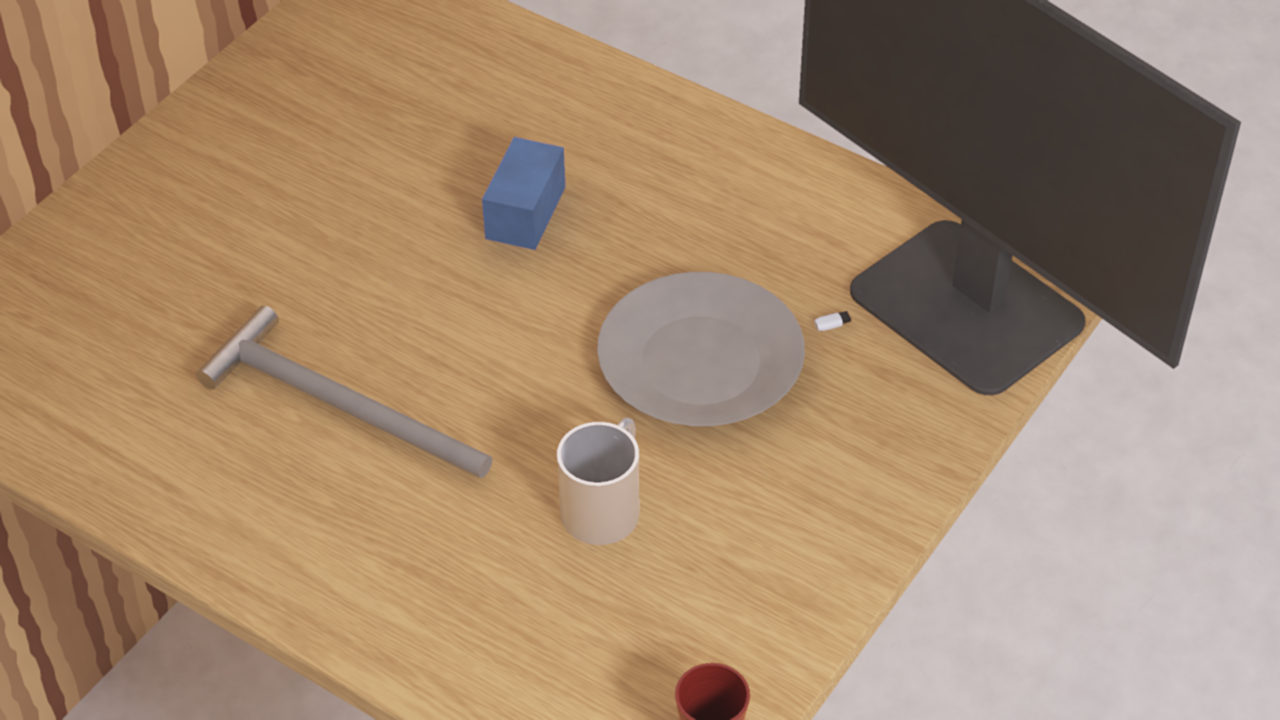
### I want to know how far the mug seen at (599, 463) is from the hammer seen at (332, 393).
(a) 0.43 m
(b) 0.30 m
(b) 0.30 m

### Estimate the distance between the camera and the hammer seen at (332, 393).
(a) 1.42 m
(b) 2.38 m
(b) 2.38 m

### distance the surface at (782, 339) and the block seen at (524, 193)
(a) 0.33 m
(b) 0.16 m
(a) 0.33 m

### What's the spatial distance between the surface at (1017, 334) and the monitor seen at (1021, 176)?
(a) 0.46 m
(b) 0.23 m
(b) 0.23 m

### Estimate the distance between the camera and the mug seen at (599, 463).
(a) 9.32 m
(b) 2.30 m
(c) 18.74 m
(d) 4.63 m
(b) 2.30 m

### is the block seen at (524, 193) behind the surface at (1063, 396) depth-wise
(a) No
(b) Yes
(a) No

